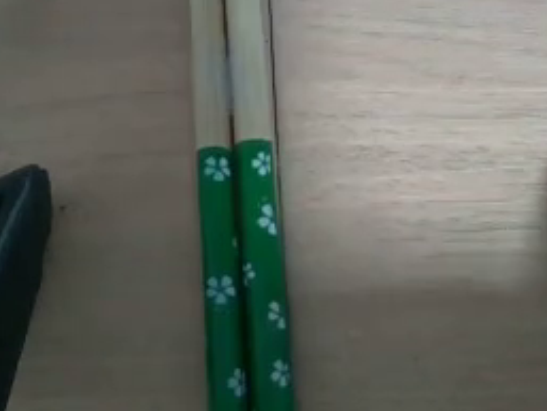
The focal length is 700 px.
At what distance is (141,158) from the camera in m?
0.132

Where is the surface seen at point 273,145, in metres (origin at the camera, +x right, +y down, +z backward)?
(0.000, -0.011, -0.132)

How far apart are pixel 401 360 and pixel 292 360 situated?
20 mm

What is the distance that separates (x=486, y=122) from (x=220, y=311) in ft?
0.216

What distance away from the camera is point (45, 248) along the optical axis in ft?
0.388

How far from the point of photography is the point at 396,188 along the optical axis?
0.136m

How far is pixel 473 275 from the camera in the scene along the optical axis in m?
0.131

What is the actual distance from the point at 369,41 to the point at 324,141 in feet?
0.081

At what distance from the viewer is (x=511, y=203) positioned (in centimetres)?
13.6

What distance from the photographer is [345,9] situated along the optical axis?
147 millimetres

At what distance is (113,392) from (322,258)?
44mm

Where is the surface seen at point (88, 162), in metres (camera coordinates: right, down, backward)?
(-0.035, -0.008, -0.132)

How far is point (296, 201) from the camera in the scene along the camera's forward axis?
0.435 feet

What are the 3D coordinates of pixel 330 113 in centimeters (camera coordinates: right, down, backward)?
(1.1, -1.8, -13.9)

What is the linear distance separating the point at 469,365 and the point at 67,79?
0.094 meters

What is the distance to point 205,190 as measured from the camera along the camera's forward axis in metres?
0.127

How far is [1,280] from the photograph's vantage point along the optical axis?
95 millimetres

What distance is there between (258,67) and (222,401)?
0.062 m
